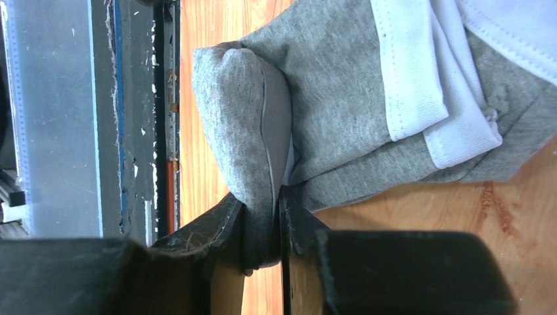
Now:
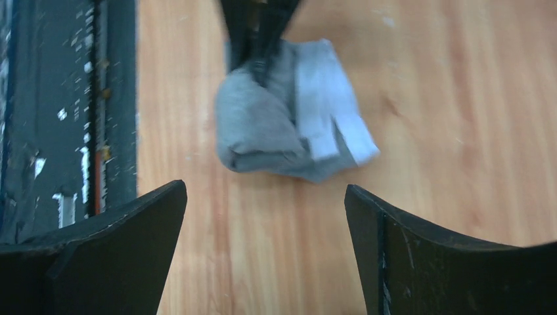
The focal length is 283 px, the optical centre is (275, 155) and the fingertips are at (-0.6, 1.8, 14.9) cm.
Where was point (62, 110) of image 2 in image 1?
[142, 128]
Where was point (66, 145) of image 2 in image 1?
[146, 158]
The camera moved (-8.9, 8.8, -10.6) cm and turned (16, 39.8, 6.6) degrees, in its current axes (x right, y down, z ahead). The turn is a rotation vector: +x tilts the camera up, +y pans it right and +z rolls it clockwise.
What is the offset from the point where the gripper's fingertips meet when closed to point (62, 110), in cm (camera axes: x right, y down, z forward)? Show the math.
Match in image 1: (142, 128)
Lens distortion: small
Corrected for the turn = (142, 128) rotated by (-16, -39.8, -6.6) degrees = (-349, 284)
Shift in x = -349 - 62 = -411 px
Pixels from centre = -349 - 275 = -624 px
Depth = (focal length * move right - pixels from centre * move ahead) / shift = (283 * (-8.9) - (-624) * (-10.6)) / (-411) = (-2518.7 - 6614.4) / (-411) = -9133.1 / (-411) = 22.2 cm
Right of the camera: about -16.9 cm
Down from the camera: about -3.6 cm
Offset = (right, down, depth) - fingertips = (-16.9, -3.6, 22.2) - (-0.6, 1.8, 14.9) = (-16.3, -5.4, 7.3) cm
Between the fingers? no
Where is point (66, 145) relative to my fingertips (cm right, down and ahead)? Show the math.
Match in image 1: (146, 158)
Lens distortion: small
Corrected for the turn = (146, 158) rotated by (-16, -39.8, -6.6) degrees = (-348, 354)
Shift in x = -348 - 66 = -414 px
Pixels from centre = -348 - 275 = -623 px
Depth = (focal length * move right - pixels from centre * move ahead) / shift = (283 * (-8.9) - (-623) * (-10.6)) / (-414) = (-2518.7 - 6603.8) / (-414) = -9122.5 / (-414) = 22.0 cm
Right of the camera: about -16.5 cm
Down from the camera: about -0.8 cm
Offset = (right, down, depth) - fingertips = (-16.5, -0.8, 22.0) - (-0.6, 1.8, 14.9) = (-15.9, -2.6, 7.1) cm
Between the fingers? no
